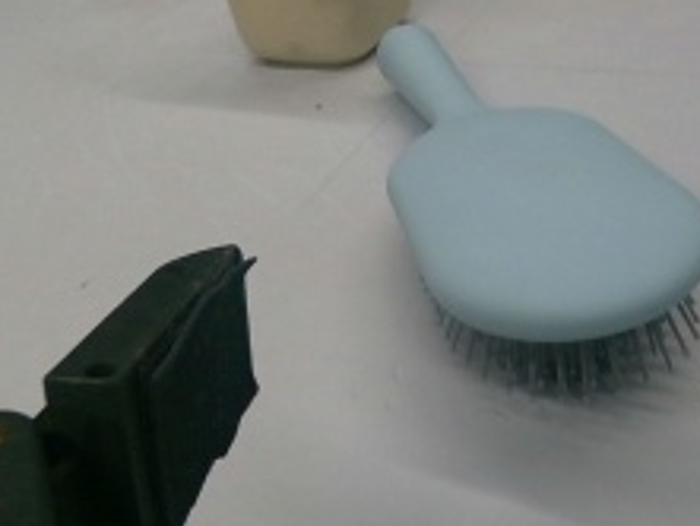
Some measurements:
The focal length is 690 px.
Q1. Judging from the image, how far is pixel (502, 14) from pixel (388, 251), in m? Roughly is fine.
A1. 0.21 m

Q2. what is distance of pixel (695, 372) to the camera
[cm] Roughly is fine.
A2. 17 cm

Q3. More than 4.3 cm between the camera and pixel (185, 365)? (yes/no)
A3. Yes

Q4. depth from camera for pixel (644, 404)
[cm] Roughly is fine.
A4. 17 cm

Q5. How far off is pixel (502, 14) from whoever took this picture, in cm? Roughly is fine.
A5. 38 cm

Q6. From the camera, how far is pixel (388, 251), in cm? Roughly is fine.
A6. 24 cm

